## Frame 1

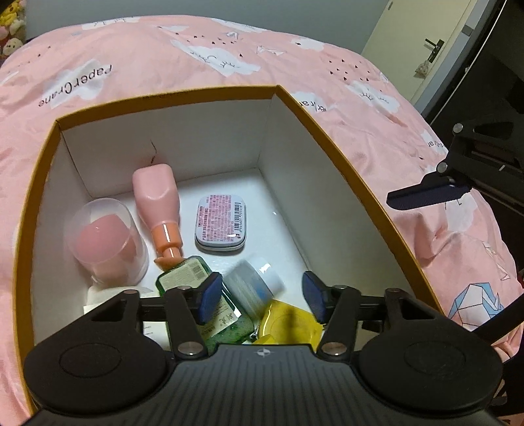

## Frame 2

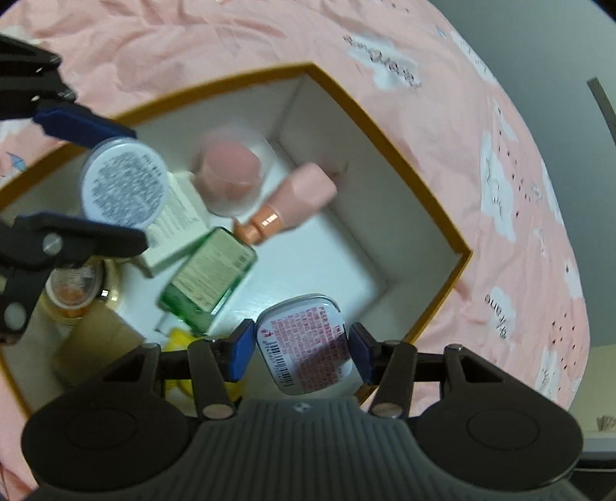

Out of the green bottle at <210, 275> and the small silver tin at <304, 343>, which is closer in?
The small silver tin.

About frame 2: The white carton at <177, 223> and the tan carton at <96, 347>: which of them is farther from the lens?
The white carton.

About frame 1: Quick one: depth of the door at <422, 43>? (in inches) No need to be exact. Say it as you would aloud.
Fifty-two inches.

